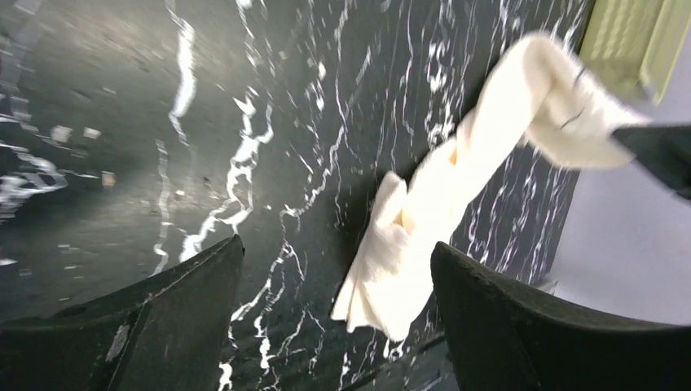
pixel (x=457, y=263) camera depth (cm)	11.3
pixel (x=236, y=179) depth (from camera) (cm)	22.5
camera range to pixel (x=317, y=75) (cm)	24.2
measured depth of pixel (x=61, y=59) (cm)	15.4
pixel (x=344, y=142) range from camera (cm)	27.5
